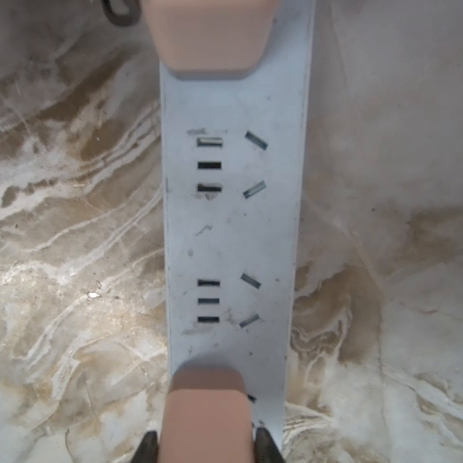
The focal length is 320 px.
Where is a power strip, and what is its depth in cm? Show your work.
Location: (233, 123)
Edge pixels: (164, 205), (298, 215)
Span in pixels = √((298 − 164)² + (215 − 205)²) = 134 px
Physical span ≈ 4.3 cm
Depth = focal length × physical span / span in pixels = 320 × 4.3 / 134 = 10.3 cm
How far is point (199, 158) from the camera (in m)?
0.097
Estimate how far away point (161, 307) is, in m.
0.138
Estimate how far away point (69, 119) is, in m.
0.119
